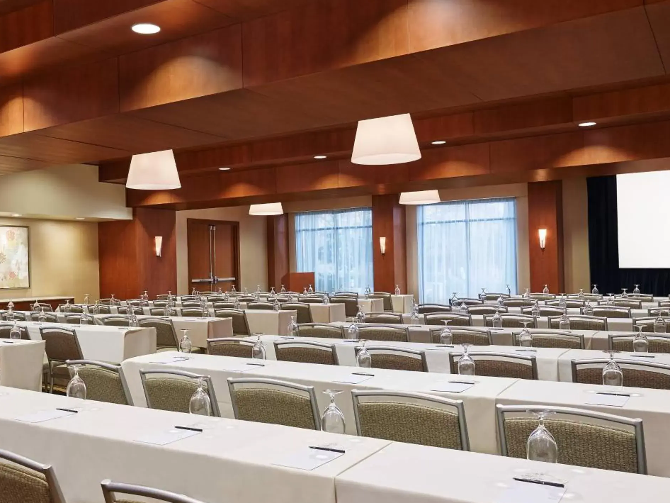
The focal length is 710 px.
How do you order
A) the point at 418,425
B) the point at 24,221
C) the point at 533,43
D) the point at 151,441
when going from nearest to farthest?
the point at 151,441
the point at 418,425
the point at 533,43
the point at 24,221

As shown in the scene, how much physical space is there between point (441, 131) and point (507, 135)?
1.62m

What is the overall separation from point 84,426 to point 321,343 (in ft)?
9.52

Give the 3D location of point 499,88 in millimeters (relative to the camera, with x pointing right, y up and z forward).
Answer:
(1328, 1322, 6044)

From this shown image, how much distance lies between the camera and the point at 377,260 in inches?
737

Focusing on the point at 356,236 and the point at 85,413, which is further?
the point at 356,236

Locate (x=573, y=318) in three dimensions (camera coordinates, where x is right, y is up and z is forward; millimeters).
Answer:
(2664, -755, 8259)

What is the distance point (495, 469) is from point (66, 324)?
7670 mm

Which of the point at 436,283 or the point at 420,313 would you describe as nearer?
the point at 420,313

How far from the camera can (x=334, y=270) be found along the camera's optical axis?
22.4m

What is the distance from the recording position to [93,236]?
17.9 metres

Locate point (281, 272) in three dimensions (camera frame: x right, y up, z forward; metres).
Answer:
(-1.75, -0.68, 23.10)

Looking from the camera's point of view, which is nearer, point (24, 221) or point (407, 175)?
point (407, 175)

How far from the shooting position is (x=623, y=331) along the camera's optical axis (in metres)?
7.55

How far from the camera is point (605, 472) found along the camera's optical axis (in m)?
2.35

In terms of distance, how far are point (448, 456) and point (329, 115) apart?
4.72m

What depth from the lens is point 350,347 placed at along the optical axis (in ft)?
20.1

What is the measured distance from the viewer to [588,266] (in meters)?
17.5

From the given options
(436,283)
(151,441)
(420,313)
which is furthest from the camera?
(436,283)

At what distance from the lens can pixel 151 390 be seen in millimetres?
4030

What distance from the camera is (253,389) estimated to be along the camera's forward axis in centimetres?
368

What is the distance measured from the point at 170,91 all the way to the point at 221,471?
4.41 m

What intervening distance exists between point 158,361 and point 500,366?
7.94 feet
